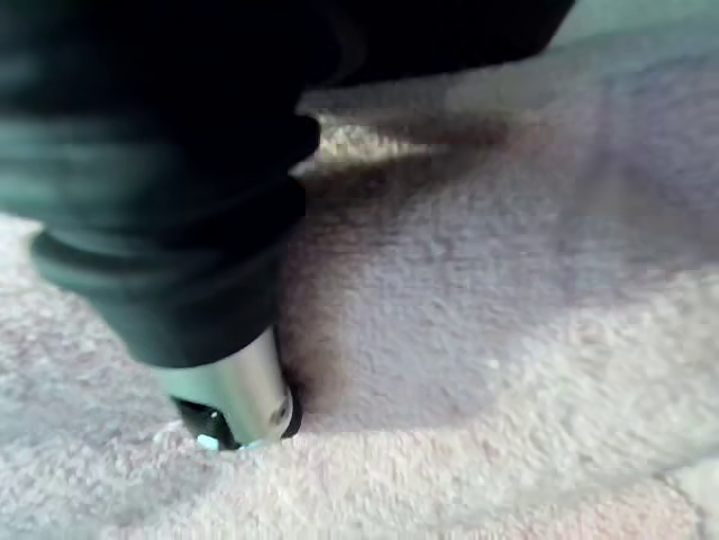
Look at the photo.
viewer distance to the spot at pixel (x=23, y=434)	3.9 inches
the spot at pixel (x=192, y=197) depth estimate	1.9 inches
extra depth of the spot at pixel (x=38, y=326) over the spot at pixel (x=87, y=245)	1.8 inches
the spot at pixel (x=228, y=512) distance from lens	4.2 inches
